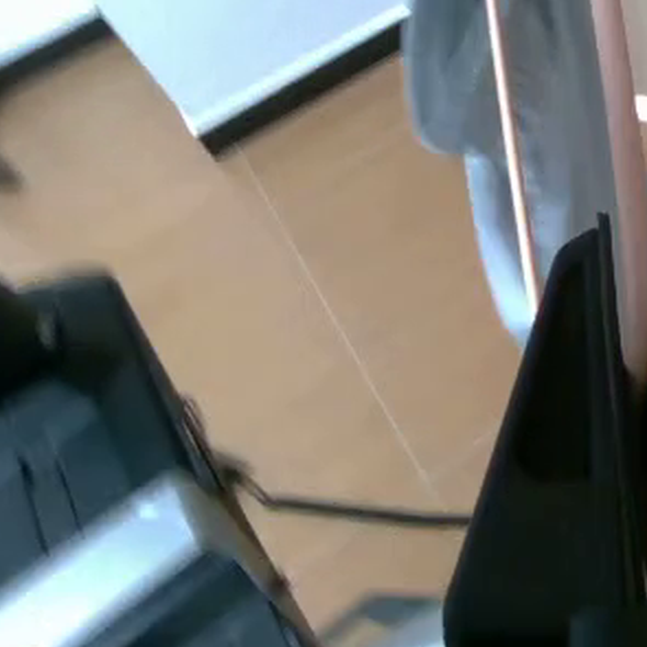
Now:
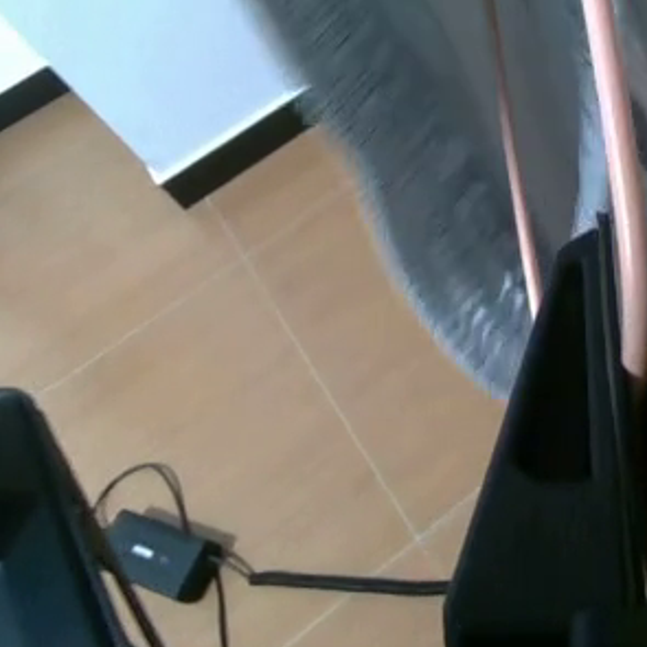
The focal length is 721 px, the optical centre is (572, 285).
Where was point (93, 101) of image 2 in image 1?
[137, 49]
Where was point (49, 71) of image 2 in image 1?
[100, 17]
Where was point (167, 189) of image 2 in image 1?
[202, 140]
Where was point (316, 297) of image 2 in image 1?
[339, 250]
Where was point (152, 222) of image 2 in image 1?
[184, 171]
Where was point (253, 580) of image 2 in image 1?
[268, 506]
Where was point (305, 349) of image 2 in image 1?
[326, 298]
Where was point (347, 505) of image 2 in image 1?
[358, 443]
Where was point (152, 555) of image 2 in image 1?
hidden
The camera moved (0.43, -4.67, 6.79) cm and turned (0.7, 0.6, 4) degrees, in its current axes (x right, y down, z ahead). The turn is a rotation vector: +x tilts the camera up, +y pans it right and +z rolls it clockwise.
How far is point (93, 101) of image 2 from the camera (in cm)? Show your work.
Match in image 1: (137, 49)
Lens distortion: too large to triangulate
Estimated depth ≈ 148.9 cm
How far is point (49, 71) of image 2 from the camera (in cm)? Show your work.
Match in image 1: (100, 17)
Lens distortion: too large to triangulate
Estimated depth ≈ 211.4 cm
